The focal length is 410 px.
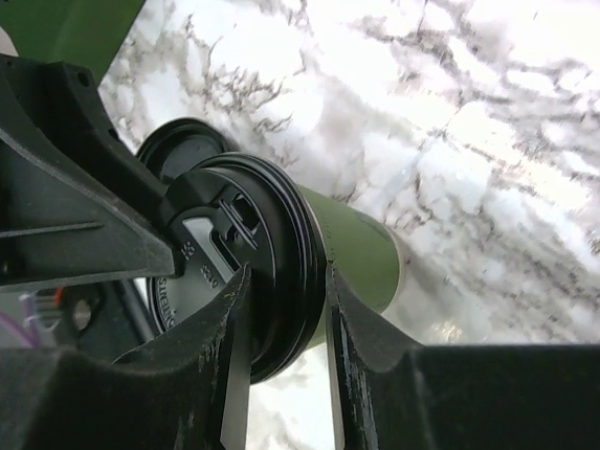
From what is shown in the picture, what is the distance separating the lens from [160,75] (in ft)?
1.308

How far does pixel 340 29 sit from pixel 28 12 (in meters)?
0.307

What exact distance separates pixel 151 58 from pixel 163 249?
1.034 feet

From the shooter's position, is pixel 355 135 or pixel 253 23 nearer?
pixel 355 135

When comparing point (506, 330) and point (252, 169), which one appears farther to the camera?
point (506, 330)

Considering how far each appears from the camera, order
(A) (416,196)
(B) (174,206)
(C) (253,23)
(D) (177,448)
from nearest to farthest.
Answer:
(D) (177,448)
(B) (174,206)
(A) (416,196)
(C) (253,23)

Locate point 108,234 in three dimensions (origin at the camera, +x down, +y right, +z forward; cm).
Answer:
(0.4, -7.9, 17.0)

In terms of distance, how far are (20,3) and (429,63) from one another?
0.373 m

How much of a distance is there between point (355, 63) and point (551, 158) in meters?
0.133

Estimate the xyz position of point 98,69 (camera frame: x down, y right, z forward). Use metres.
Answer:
(-0.173, -0.224, 0.458)

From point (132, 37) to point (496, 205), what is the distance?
1.341ft

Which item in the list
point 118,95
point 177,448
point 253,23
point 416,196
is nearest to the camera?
point 177,448

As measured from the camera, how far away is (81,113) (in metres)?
0.203

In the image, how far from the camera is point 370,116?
0.838 ft

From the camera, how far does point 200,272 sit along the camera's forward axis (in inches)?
6.46

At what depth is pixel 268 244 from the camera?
5.42 inches

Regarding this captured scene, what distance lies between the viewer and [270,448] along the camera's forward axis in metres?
0.281

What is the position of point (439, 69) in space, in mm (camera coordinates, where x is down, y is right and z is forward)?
(-88, 79, 231)

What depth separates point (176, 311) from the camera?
0.172 metres

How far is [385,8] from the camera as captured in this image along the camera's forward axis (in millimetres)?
255

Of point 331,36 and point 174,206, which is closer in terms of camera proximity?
point 174,206

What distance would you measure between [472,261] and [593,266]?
0.052 meters

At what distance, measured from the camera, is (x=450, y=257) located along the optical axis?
0.717 ft
